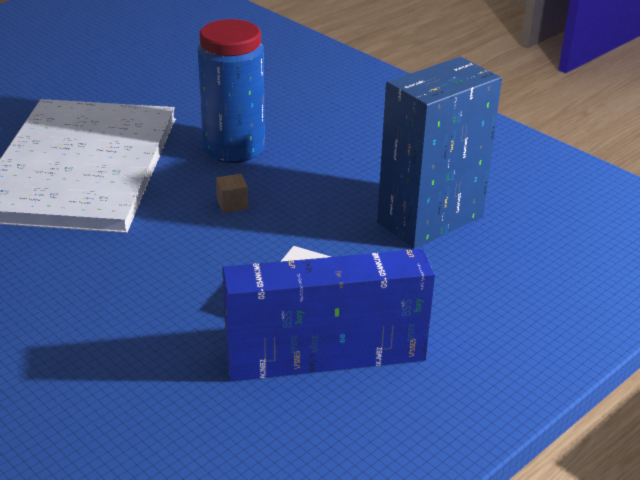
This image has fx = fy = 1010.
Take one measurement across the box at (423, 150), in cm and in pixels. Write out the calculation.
Physical span ~ 11.3 cm
Opposite edges: (382, 145), (490, 159)
Span in pixels = sqrt((490 - 382)**2 + (159 - 145)**2) = 109 px
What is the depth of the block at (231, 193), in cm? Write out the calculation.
Physical span ~ 3.7 cm
Opposite edges: (229, 175), (234, 210)
Span in pixels = sqrt((234 - 229)**2 + (210 - 175)**2) = 35 px
Depth = focal length * physical span / span in pixels = 1010 * 3.7 / 35 = 106.8 cm
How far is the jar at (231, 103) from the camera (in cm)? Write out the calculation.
Physical span ~ 15.5 cm
Opposite edges: (230, 19), (232, 162)
Span in pixels = sqrt((232 - 230)**2 + (162 - 19)**2) = 143 px
Depth = focal length * physical span / span in pixels = 1010 * 15.5 / 143 = 109.5 cm
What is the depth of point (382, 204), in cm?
101.4
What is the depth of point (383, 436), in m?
0.79
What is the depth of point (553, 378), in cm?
85.0
